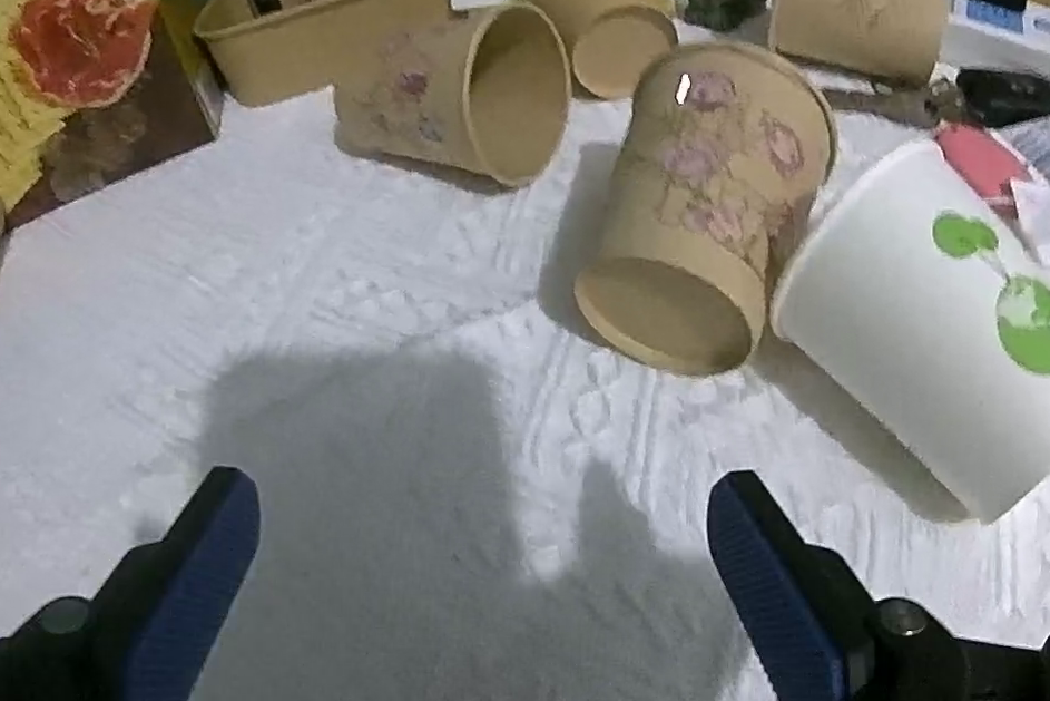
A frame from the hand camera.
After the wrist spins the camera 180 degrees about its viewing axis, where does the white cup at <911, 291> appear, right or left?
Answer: Left.
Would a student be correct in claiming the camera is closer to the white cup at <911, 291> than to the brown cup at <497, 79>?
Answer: Yes.
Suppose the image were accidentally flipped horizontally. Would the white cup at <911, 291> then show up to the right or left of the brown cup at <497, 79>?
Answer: Left.
